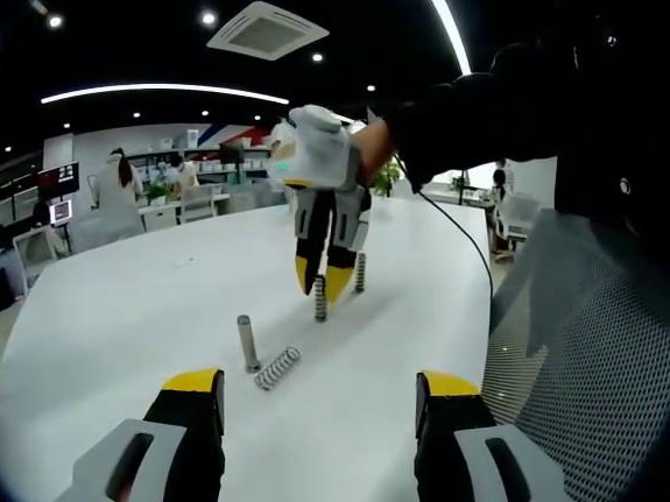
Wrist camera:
Need the farther of the spot at pixel x=266, y=224 and the spot at pixel x=204, y=315 from the camera. spot at pixel x=266, y=224
Say the depth of the spot at pixel x=237, y=374. (in inches) Digits only. 7.8
Give me the depth of the spot at pixel x=307, y=49. (in inches) Digits only. 112.2
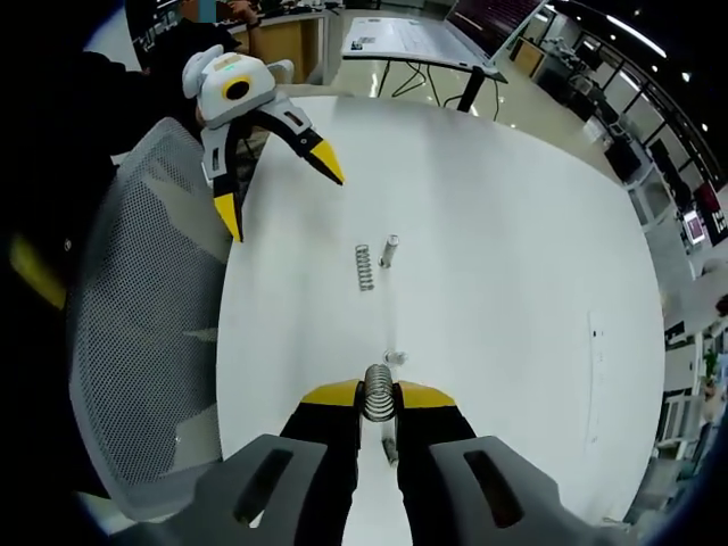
Need the farther of the spot at pixel x=284, y=108 and the spot at pixel x=354, y=213 from the camera. spot at pixel x=354, y=213
Say the depth of the spot at pixel x=433, y=288. (in inches) Digits only. 11.1
Give me the depth of the spot at pixel x=452, y=300. (in inches) Digits only. 11.0
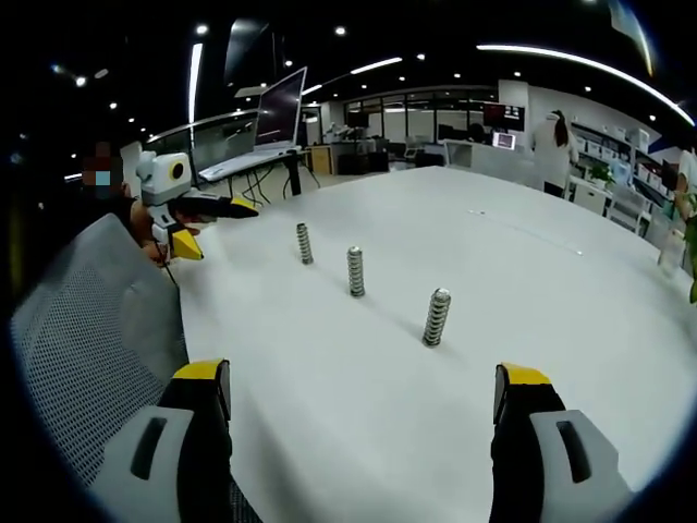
Need the farther of the spot at pixel x=276, y=220 and the spot at pixel x=247, y=138 from the camera. spot at pixel x=247, y=138
Say the depth of the spot at pixel x=546, y=222. (in inches) Digits only. 17.0
Give me the depth of the spot at pixel x=214, y=302. (in inches) Digits only. 10.2
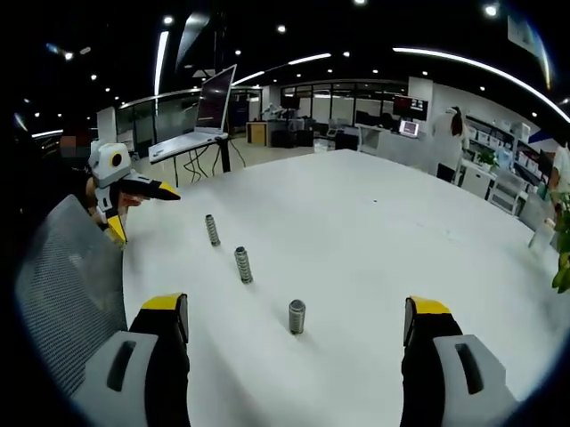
Need the farther of the spot at pixel x=430, y=244 and the spot at pixel x=397, y=220 from the camera. spot at pixel x=397, y=220
Say the depth of the spot at pixel x=177, y=99. (in inches) Digits only. 166.8
Give me the depth of the spot at pixel x=382, y=109. (in inches) Digits only. 174.4
